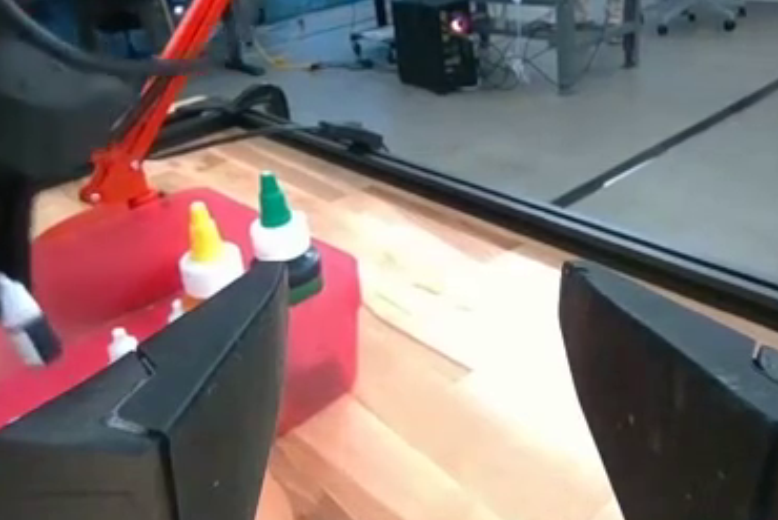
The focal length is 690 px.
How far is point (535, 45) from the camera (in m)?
3.589
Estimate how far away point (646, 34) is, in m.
4.149
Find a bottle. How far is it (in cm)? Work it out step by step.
Location: (280, 230)
Edge pixels: (260, 185), (303, 299)
Span in pixels = √((303 - 260)² + (299 - 185)²) = 122 px
Real span ≈ 5.7 cm
Depth = focal length × real span / span in pixels = 690 × 5.7 / 122 = 32.2 cm
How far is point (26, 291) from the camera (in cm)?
32.6
